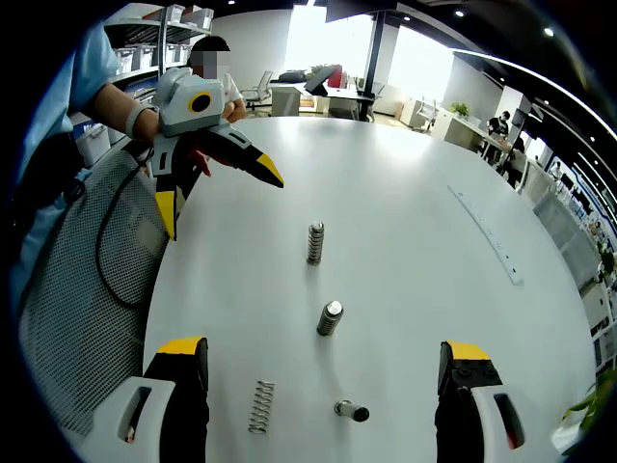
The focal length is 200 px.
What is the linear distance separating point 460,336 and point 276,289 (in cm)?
23.4

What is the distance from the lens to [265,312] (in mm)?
199

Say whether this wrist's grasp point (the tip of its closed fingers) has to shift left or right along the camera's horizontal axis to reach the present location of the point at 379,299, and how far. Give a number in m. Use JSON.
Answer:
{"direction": "right", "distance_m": 0.066}

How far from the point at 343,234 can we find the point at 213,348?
214 mm

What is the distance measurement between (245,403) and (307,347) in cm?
8.4

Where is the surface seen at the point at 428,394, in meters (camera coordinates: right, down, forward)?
(0.116, 0.156, 0.148)

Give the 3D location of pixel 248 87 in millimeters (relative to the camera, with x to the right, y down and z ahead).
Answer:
(-1278, -2918, 2758)

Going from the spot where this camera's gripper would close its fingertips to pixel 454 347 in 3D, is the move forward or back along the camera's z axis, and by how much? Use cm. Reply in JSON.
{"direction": "back", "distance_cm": 4.3}

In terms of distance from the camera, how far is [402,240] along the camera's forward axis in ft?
0.932

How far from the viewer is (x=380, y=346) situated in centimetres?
18.5

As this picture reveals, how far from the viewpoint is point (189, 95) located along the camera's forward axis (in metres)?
0.132

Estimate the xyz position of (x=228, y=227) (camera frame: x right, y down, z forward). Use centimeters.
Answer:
(-12.6, -2.7, 26.8)

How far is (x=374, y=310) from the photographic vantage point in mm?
212

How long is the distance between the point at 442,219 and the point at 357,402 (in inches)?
13.12

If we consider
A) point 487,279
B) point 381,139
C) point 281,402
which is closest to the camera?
point 281,402

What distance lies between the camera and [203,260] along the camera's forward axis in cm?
22.8

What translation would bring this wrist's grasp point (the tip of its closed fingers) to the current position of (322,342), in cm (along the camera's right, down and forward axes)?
(0.1, 3.3, 5.9)

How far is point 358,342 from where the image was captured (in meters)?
0.187

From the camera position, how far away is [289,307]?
0.206 metres

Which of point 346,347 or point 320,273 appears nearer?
point 346,347

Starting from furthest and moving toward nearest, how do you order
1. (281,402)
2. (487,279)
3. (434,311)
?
1. (487,279)
2. (434,311)
3. (281,402)

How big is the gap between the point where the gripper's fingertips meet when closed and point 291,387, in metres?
0.077

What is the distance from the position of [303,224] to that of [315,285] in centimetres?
9.7

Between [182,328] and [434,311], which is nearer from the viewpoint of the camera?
[182,328]

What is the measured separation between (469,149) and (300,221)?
384.9 centimetres

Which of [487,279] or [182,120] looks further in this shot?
[487,279]

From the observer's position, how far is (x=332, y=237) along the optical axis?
273mm
